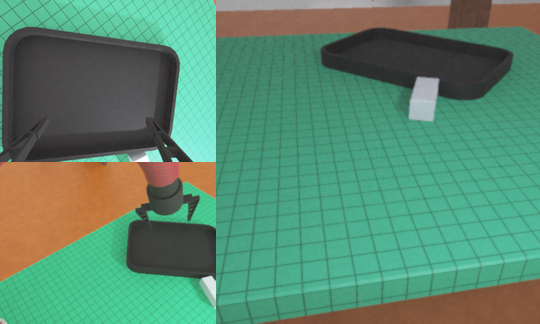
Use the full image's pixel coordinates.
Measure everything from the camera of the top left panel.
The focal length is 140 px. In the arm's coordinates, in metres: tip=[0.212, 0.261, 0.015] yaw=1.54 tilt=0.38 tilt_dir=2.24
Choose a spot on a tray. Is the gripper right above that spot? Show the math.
Tray: at (85, 93)
Going straight down, the gripper lands at: (83, 97)
Error right in the image ≈ 0.005 m
Error up in the image ≈ 0.007 m
Image right, in the arm's axes = (cos(yaw), sin(yaw)) = (cos(1.54), sin(1.54)) = (0.031, 1.000)
Image up, in the arm's axes = (-sin(yaw), cos(yaw)) = (-1.000, 0.031)
Move = error right · image right + error up · image up = 0.005 · (0.031, 1.000) + 0.007 · (-1.000, 0.031) = (-0.007, 0.005) m
New position = tip + move = (0.212, 0.261) + (-0.007, 0.005) = (0.205, 0.266) m
Distance to move = √((-0.007)² + 0.005²) = 0.009 m
Lined up (within 0.02 m)? 0.009 < 0.02, so yes
